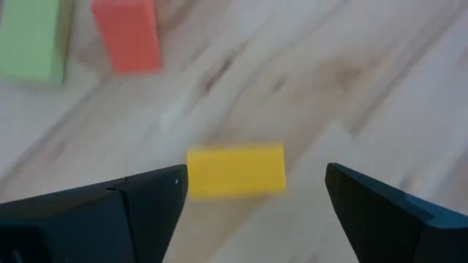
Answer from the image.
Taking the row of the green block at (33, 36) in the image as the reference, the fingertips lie below it.
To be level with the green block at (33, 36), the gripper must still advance 4.9 cm.
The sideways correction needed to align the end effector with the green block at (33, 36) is 12.7 cm to the left.
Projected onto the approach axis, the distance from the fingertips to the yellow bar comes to 3.3 cm.
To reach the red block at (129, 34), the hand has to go left.
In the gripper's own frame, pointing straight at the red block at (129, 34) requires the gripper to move up.
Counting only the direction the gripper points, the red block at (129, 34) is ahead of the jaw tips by 5.5 cm.
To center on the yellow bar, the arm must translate left.
